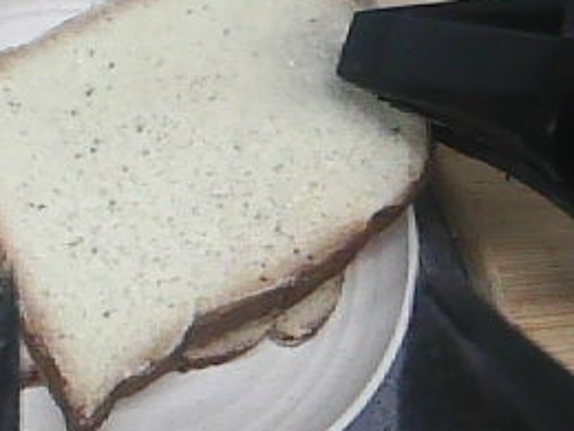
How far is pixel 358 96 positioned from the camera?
1.090 feet

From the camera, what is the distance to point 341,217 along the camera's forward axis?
0.315 meters

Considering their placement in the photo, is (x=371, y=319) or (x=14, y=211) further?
(x=371, y=319)

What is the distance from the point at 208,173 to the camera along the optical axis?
12.26 inches

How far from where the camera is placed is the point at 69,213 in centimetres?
29.7

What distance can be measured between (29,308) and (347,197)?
9.6 centimetres

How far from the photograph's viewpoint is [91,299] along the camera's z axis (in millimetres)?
289

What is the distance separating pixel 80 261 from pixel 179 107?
0.057 m

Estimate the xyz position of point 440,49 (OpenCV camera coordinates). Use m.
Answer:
(0.041, -0.044, 0.290)

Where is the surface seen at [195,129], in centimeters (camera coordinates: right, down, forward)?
(-2.7, -2.5, 31.6)

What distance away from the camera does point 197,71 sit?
0.326 meters

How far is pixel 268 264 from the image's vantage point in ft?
1.002

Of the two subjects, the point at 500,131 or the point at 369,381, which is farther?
the point at 369,381

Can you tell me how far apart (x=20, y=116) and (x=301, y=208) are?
0.280 ft

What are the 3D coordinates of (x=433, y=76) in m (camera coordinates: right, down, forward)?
(0.039, -0.037, 0.289)

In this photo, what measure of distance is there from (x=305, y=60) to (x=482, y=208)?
0.088 meters

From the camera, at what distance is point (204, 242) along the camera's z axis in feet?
0.983

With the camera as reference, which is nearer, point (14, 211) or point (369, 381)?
point (14, 211)

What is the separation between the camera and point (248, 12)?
341mm

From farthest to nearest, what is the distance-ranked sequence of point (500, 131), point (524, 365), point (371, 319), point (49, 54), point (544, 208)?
1. point (544, 208)
2. point (371, 319)
3. point (49, 54)
4. point (500, 131)
5. point (524, 365)

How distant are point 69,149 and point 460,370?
0.719 feet

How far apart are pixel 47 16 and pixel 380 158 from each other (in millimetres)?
134

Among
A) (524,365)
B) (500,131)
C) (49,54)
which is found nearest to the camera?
(524,365)
